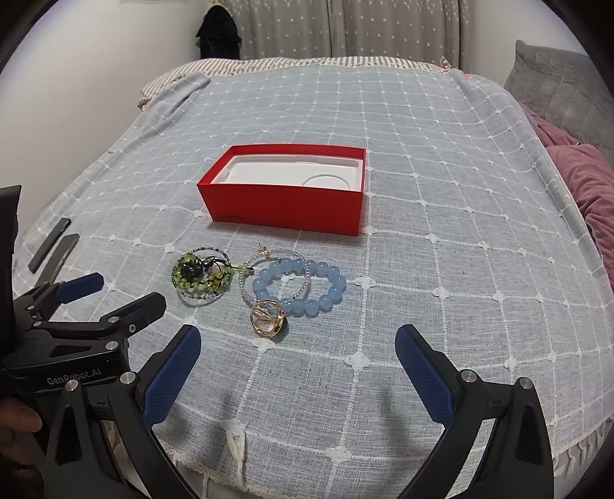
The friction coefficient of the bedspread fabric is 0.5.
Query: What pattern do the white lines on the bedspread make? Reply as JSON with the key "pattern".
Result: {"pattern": "grid"}
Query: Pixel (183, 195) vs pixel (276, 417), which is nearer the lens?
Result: pixel (276, 417)
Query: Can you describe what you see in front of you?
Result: A small group of bracelets and other jewellery lies near an open red box on a grey bedspread, with gripper fingers in the foreground and curtains behind.
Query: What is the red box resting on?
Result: The grey bedspread
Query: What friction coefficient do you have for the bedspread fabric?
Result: The bedspread fabric's friction coefficient is 0.5.
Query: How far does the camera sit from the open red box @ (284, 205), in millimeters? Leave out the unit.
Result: 226
